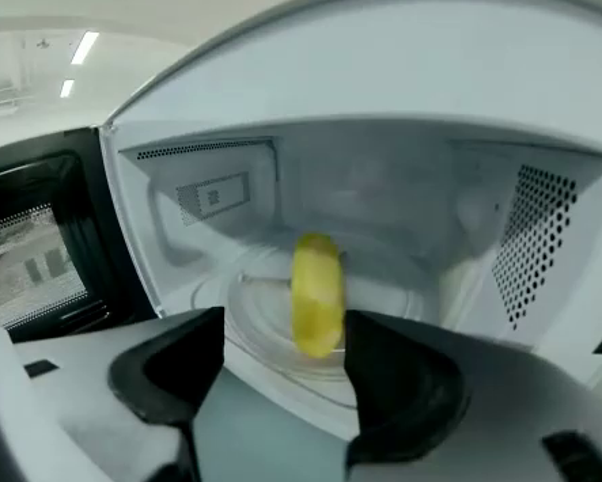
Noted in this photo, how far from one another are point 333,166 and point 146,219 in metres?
0.265

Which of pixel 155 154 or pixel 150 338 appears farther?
pixel 155 154

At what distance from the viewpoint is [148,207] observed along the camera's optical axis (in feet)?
0.559

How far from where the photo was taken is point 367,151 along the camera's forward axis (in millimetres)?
274

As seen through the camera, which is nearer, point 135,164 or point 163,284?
point 135,164

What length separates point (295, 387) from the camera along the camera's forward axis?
0.505 feet

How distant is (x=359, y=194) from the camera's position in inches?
11.99

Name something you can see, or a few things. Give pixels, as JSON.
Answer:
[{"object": "glass turntable", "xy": [260, 333]}, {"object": "yellow corn", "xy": [318, 291]}]

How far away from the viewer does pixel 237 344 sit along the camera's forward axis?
7.14 inches

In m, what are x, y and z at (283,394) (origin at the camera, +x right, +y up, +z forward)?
(-0.012, -0.126, 0.152)

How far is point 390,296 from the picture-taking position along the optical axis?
0.718 feet

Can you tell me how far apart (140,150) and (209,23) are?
280.9 centimetres

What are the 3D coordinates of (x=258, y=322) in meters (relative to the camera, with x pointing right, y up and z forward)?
(-0.039, -0.078, 0.191)

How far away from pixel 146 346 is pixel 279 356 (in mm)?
136

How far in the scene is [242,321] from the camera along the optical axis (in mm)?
192

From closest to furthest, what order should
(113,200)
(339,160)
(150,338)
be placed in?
(150,338) → (113,200) → (339,160)

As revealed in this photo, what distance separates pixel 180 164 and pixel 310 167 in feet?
0.668

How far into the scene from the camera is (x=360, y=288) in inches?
9.27
